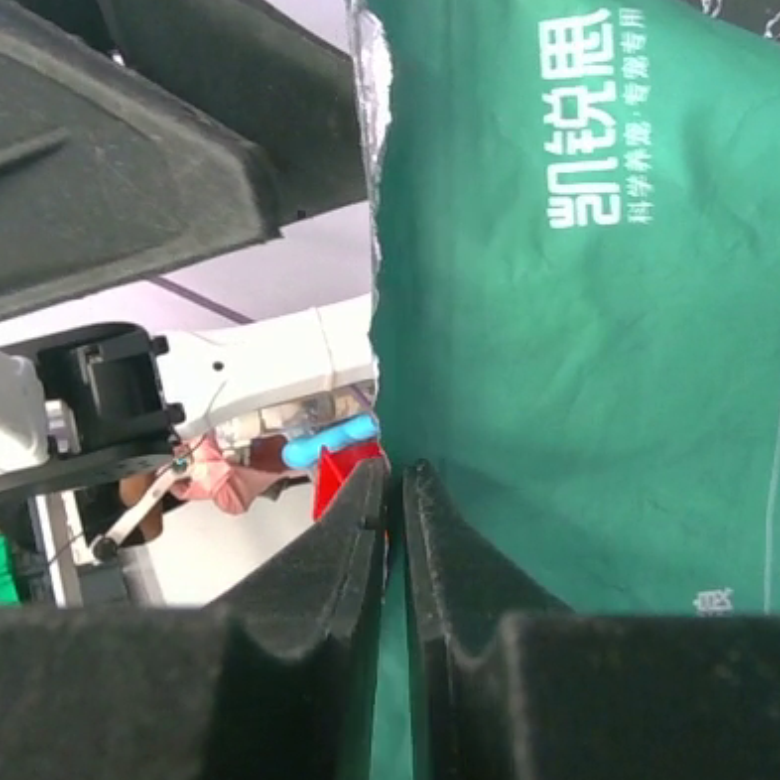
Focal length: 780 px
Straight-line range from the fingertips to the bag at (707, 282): 6.6cm.
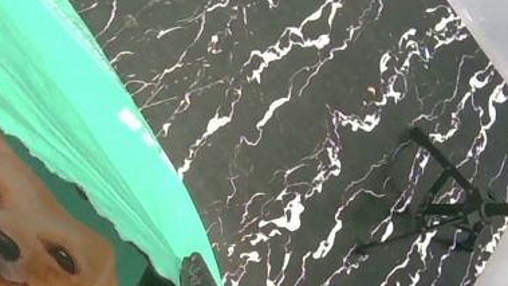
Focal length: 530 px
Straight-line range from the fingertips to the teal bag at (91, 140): 5.2cm.
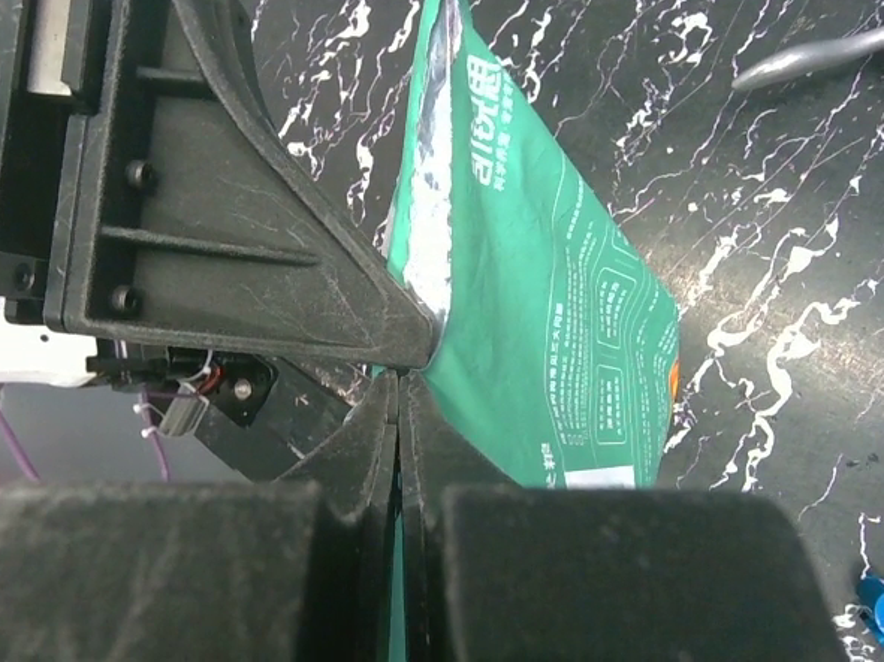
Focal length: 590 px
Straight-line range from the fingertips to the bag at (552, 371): 5.7cm.
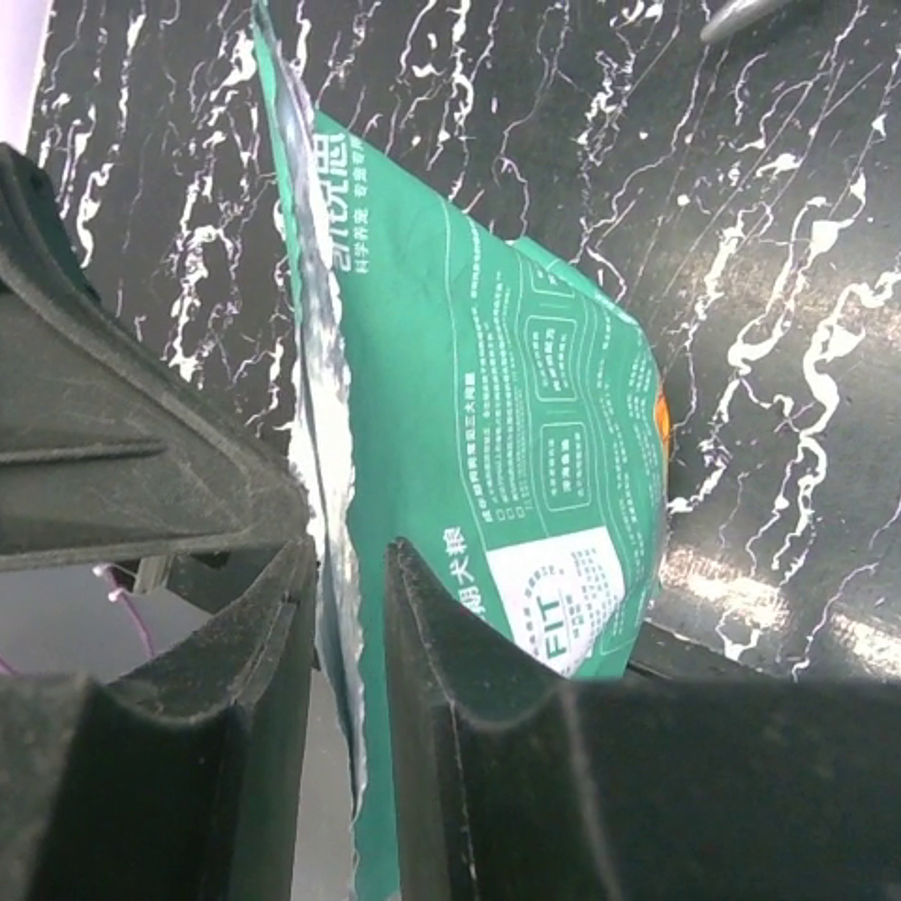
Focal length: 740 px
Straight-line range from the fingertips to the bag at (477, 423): 8.6cm.
